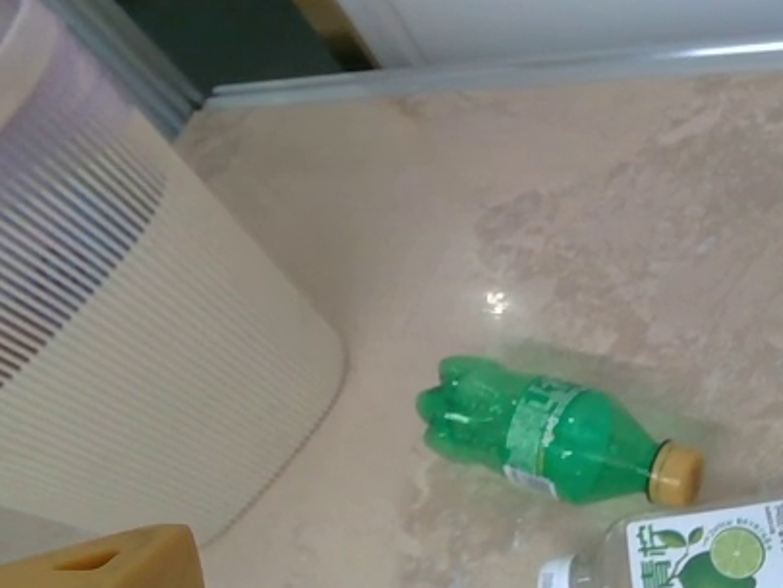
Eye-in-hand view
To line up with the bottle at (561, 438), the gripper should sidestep right.
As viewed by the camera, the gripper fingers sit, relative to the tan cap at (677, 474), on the left.
